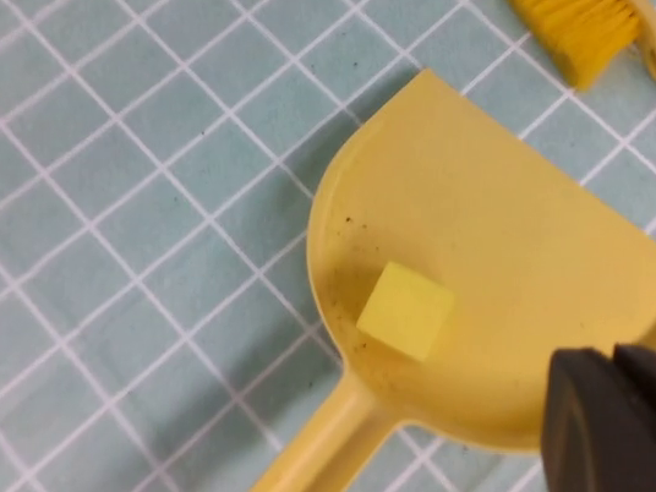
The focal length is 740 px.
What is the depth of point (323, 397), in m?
0.369
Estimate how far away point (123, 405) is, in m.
0.374
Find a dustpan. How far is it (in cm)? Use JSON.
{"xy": [509, 223], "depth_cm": 39.3}
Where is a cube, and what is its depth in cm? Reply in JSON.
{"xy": [405, 312], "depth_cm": 36.4}
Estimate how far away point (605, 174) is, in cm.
40.1
